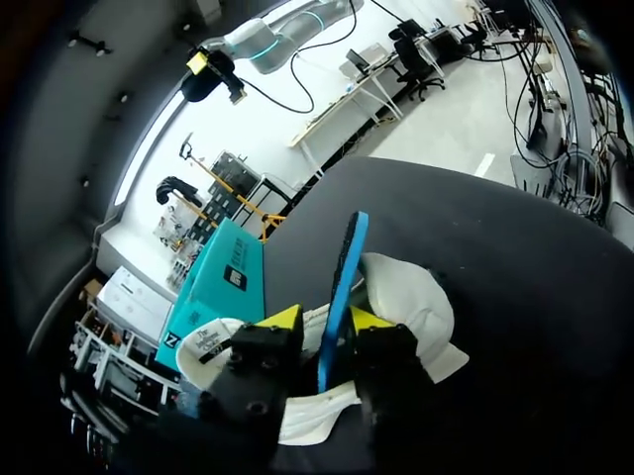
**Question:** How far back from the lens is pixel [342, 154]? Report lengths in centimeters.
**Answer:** Approximately 315 cm.

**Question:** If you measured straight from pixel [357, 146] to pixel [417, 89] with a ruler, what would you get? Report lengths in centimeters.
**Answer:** I get 143 cm.

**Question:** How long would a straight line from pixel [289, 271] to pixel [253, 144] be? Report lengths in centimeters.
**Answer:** roughly 278 cm

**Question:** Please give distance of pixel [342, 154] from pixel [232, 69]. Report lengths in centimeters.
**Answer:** My estimate is 306 cm.

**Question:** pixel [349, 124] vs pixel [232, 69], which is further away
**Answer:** Pixel [349, 124] is farther.

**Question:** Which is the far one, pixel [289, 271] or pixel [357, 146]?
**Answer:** It would be pixel [357, 146].

